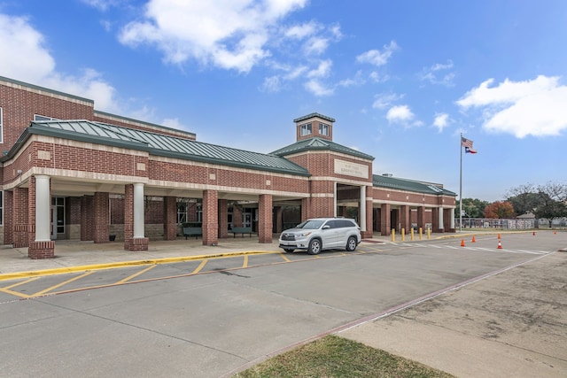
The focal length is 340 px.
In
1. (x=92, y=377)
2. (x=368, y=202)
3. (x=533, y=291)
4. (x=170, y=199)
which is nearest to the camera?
(x=92, y=377)

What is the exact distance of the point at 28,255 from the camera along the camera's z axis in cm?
1355

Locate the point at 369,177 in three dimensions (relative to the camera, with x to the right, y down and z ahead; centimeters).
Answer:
(727, -97, 2888)

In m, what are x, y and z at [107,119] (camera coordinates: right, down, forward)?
(-14.51, -5.78, 28.30)

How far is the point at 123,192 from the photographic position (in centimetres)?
2189

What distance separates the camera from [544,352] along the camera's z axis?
4.74 metres

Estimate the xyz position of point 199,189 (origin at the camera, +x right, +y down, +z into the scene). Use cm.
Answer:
(-469, 0, 1922)

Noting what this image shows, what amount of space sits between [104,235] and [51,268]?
33.7ft

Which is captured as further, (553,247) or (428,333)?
(553,247)

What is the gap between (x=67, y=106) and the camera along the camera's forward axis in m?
24.0

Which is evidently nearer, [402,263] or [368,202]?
[402,263]

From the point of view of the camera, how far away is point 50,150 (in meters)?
13.6

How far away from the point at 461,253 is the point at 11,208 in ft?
82.9

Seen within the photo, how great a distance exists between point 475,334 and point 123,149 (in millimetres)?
15027

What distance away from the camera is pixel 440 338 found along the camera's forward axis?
5133mm

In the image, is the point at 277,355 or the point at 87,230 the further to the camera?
the point at 87,230

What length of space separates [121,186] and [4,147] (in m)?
8.84

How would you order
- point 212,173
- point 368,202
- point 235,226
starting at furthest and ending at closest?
point 235,226
point 368,202
point 212,173

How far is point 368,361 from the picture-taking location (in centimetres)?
415

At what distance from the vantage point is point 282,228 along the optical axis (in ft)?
134

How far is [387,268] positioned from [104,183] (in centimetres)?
1428

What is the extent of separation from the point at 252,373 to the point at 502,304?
6246 mm

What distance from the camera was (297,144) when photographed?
97.6 ft
